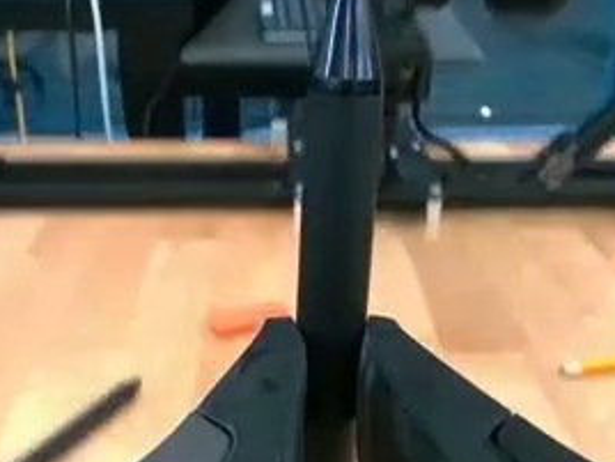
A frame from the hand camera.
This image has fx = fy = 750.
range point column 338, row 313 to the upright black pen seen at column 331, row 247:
1cm
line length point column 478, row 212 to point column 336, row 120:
56cm
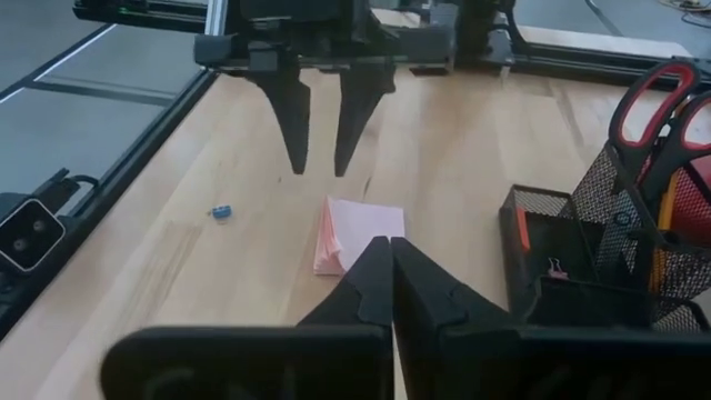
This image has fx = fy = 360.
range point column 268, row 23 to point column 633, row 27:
351cm
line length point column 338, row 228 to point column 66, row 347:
21cm
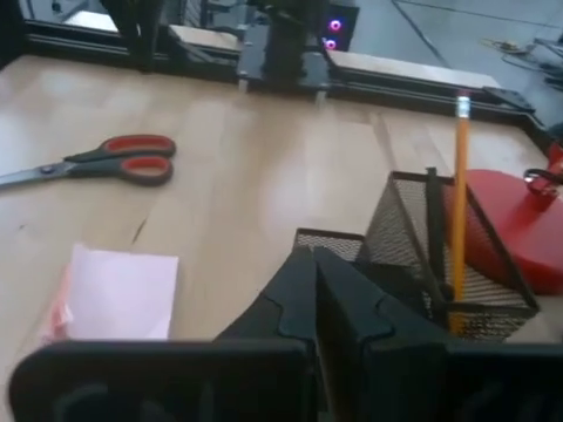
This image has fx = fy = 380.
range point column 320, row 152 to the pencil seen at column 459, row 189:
21cm
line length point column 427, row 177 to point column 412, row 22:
389cm
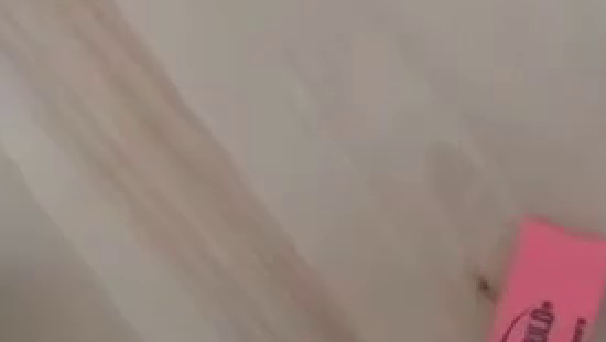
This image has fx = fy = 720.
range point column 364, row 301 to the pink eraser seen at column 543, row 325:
4cm
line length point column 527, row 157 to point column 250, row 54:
6cm
